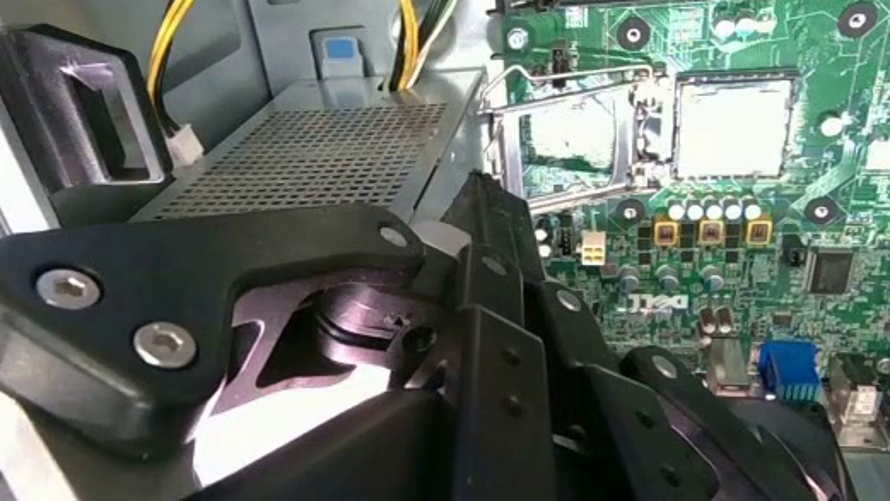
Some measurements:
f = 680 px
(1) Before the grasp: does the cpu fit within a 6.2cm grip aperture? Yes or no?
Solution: Yes
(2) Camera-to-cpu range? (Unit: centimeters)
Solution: 25.5
